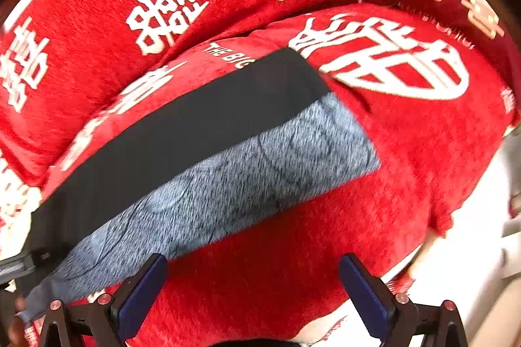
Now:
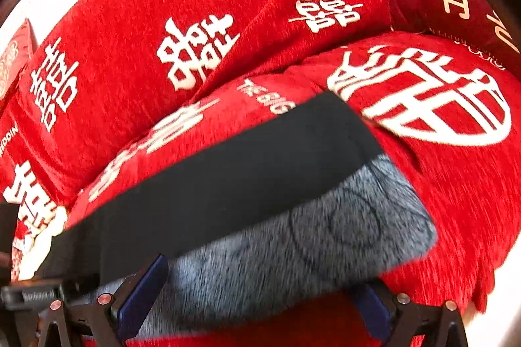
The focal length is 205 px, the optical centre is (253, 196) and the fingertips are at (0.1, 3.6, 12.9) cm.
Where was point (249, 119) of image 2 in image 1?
[217, 74]
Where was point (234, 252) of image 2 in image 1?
[216, 168]
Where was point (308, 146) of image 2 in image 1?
[269, 86]
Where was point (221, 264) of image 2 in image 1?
[206, 178]
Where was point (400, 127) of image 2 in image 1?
[354, 80]
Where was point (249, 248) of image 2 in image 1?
[228, 163]
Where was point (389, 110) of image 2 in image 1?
[344, 66]
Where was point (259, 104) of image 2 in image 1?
[225, 62]
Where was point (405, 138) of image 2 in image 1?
[357, 88]
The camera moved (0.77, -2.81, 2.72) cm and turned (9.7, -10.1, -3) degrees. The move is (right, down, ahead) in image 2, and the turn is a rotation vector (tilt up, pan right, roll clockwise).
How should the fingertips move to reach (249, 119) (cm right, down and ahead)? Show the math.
Match in image 1: (217, 74)
Lens distortion: too large to triangulate
Depth: about 24.9 cm
Right of the camera: about -0.4 cm
Down from the camera: about -9.9 cm
Offset = (right, down, depth) - fingertips = (-0.4, -9.9, 24.9) - (0.1, 3.6, 12.9) = (-0.5, -13.5, 12.0) cm
Between the fingers? no
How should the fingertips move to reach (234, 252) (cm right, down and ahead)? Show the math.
Match in image 1: (216, 168)
Lens distortion: small
Corrected for the turn = (216, 168) rotated by (-9.7, 10.1, 3) degrees = (253, 202)
Parallax in y = 202 - 252 = -50 px
Pixels from centre = 202 - 196 = 6 px
Depth = (focal length * move down - pixels from centre * move ahead) / parallax = (205 * (-2.81) - 6 * 2.72) / (-50) = (-576.05 - 16.32) / (-50) = -592.37 / (-50) = 11.8 cm
Right of the camera = (x - centre x) * depth / focal length = (234 - 253) * 11.8 / 205 = -1.1 cm
Down from the camera = (y - centre y) * depth / focal length = (252 - 196) * 11.8 / 205 = 3.2 cm
Offset = (right, down, depth) - fingertips = (-1.1, 3.2, 11.8) - (0.1, 3.6, 12.9) = (-1.2, -0.4, -1.1) cm
Between the fingers? yes
